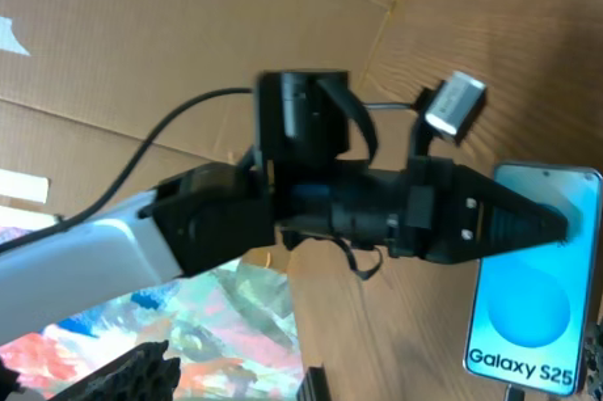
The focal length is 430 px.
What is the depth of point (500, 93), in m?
0.416
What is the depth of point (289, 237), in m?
0.327
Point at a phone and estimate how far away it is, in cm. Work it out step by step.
Position in the image: (535, 281)
Edge pixels: (480, 268), (591, 284)
Size in pixels = sqrt((591 - 480)**2 + (284 - 268)**2) = 112 px
Physical size ~ 7.0 cm
Depth = focal length * physical size / size in pixels = 430 * 7.0 / 112 = 26.9 cm
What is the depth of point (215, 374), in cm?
107.0
